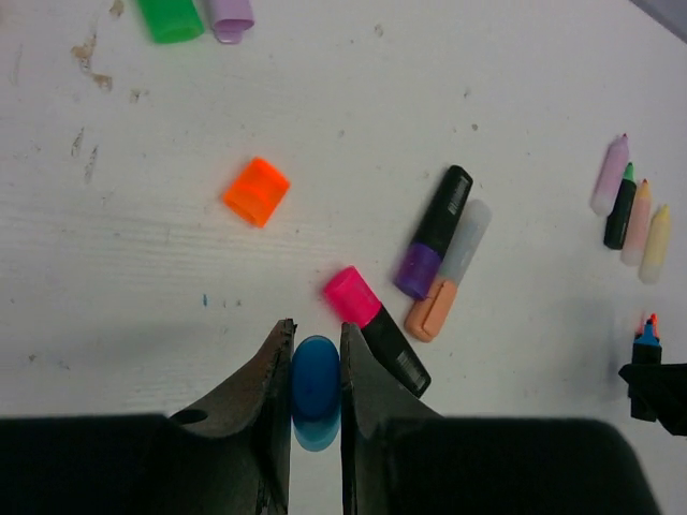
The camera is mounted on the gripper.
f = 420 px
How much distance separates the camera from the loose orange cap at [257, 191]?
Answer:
0.226 meters
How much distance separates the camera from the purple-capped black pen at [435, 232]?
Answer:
0.293 meters
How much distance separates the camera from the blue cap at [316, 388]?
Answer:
0.120 meters
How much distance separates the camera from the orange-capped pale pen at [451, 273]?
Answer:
0.301 meters
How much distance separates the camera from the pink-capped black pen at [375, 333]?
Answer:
0.262 meters
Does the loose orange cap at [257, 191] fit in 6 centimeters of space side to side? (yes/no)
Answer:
Yes
